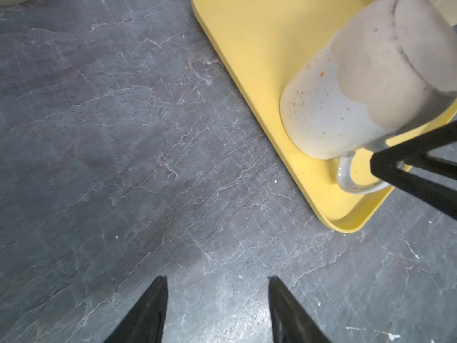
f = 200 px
<question>Seen from the wrist camera, if the arm fetches the mug at pixel 384,78 and brings it back to the gripper's starting point, is the trip back a move to the left?</question>
<answer>yes</answer>
<question>Suppose I mirror this picture across its vertical axis. Would the mug at pixel 384,78 then appear on the left or right?</question>
<answer>left</answer>
